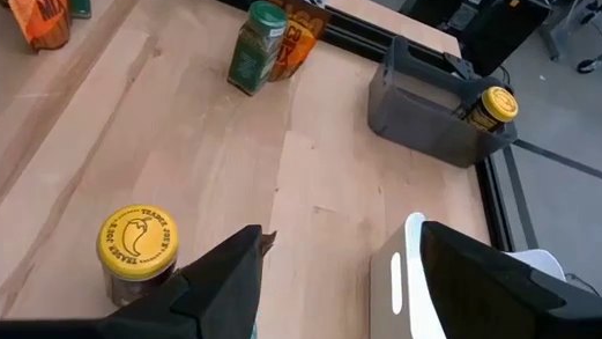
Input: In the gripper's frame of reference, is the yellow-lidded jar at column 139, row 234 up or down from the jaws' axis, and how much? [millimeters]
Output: Down by 64 mm.
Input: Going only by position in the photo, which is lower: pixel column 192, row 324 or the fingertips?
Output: Pixel column 192, row 324.
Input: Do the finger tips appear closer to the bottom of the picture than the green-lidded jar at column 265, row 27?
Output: Yes.
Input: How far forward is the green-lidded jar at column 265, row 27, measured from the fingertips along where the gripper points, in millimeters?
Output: About 342 mm.
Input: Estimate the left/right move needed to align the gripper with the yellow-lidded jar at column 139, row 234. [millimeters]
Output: Left by 114 mm.
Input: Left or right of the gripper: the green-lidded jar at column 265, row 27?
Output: Left.
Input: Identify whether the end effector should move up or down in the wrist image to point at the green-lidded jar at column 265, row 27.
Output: Up.
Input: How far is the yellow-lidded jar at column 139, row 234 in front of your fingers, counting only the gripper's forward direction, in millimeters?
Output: About 113 mm.
